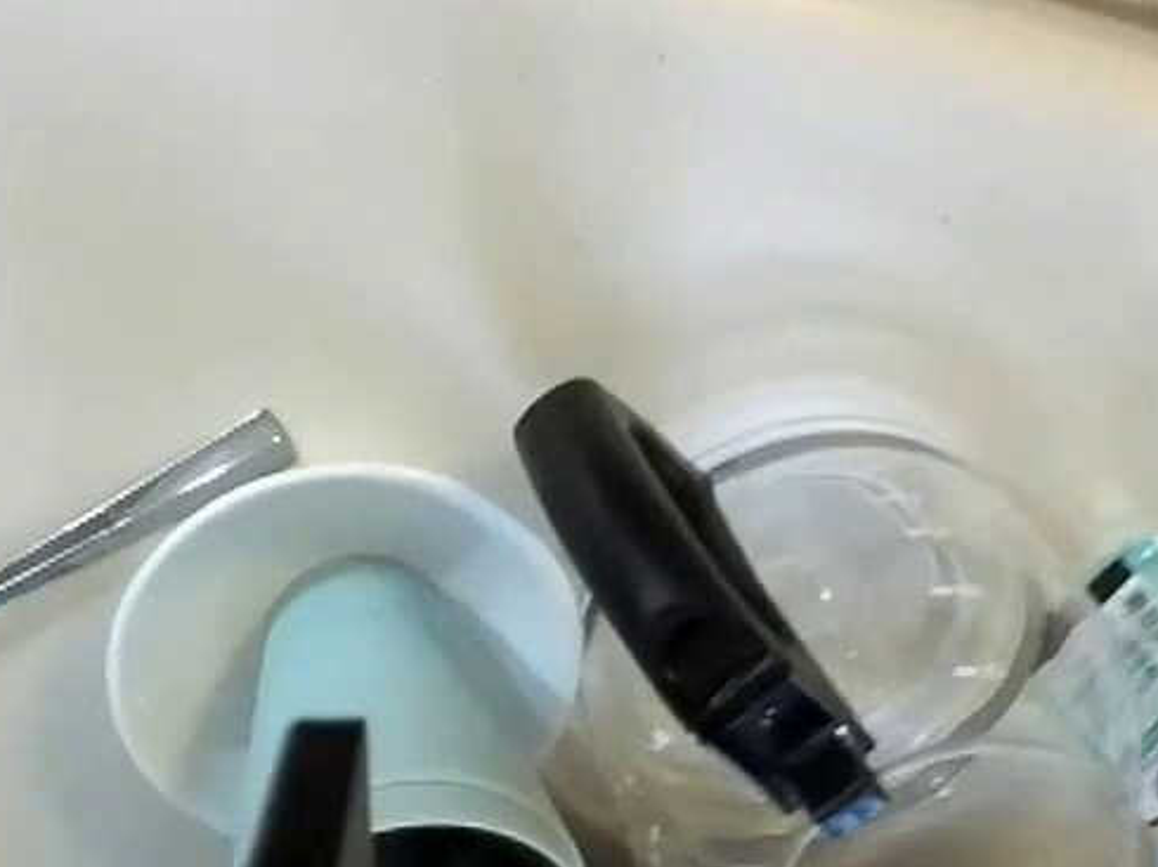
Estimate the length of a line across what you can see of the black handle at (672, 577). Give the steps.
Real size ≈ 12.8 cm
Edges: (554, 388), (830, 828)
Size in the image = √((830 − 554)² + (828 − 388)²) = 519 px
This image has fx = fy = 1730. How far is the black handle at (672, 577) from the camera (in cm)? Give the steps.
Depth = focal length × real size ÷ size in the image = 1730 × 12.8 ÷ 519 = 42.7 cm
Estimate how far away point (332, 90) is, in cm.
44.3
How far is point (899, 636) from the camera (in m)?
0.55
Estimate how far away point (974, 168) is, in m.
0.48
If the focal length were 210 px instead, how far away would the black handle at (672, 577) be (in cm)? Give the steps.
Depth = focal length × real size ÷ size in the image = 210 × 12.8 ÷ 519 = 5.2 cm
